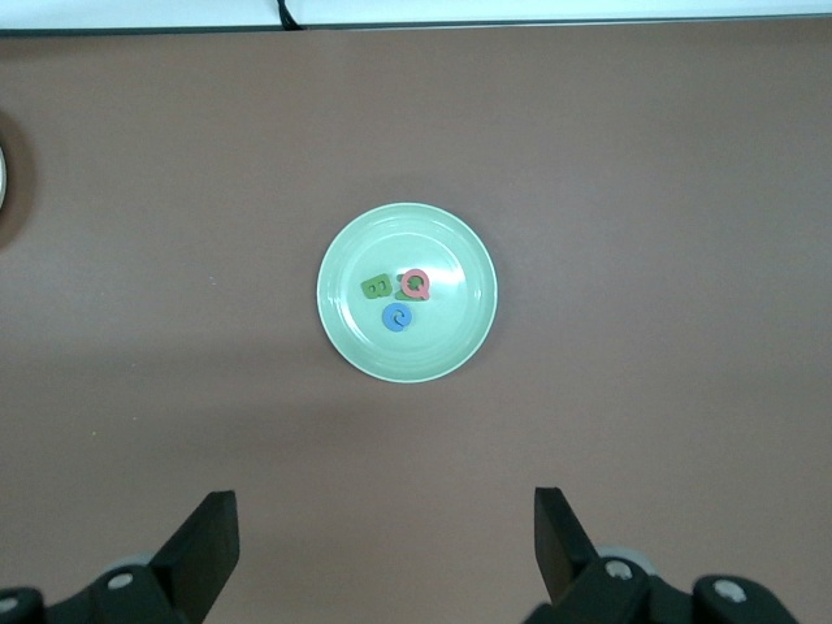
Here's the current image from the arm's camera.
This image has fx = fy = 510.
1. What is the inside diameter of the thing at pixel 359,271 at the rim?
About 18.6 centimetres.
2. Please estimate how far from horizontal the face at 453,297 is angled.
About 2 deg.
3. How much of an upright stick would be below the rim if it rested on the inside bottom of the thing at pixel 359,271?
About 1.5 centimetres.
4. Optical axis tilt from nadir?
About 2 deg.
